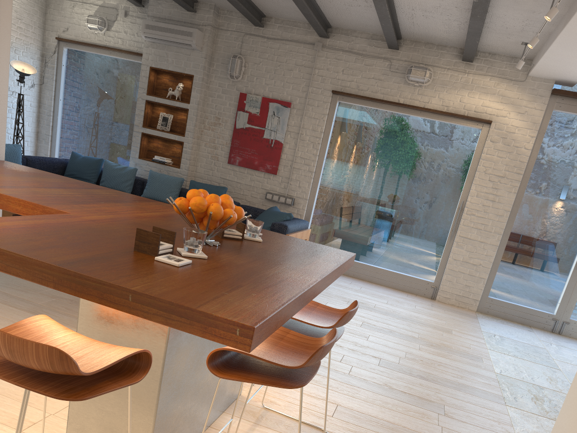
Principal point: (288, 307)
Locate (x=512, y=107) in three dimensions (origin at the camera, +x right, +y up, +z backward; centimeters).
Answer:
(267, 238, -585)

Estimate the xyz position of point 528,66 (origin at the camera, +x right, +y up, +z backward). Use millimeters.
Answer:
(2787, 2803, -5710)

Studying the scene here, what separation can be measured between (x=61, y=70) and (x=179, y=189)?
2.88 meters

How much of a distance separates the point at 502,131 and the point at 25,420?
5918 millimetres

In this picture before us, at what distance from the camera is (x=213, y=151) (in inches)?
276

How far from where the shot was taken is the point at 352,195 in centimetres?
669

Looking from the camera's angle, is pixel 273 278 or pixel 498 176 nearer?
pixel 273 278

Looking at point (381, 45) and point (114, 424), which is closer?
point (114, 424)

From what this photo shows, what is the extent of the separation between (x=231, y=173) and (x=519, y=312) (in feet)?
14.2

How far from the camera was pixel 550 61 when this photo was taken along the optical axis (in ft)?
16.5

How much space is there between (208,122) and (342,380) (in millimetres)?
4966

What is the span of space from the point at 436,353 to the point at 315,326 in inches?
100

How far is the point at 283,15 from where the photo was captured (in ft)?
20.4

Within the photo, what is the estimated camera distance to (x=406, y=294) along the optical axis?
656 centimetres

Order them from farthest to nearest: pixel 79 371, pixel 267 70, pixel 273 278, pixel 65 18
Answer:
pixel 65 18 > pixel 267 70 > pixel 273 278 > pixel 79 371

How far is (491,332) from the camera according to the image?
5596 mm

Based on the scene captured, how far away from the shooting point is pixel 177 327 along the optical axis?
1.32 meters

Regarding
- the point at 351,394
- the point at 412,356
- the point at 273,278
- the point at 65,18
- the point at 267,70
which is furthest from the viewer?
the point at 65,18

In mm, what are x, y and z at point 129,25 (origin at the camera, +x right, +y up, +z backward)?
(-2245, 3996, -6953)

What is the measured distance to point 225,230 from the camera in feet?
7.76

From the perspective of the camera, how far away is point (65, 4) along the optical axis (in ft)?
23.5

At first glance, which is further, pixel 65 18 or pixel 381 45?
pixel 65 18

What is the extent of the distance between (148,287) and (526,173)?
5.88 m
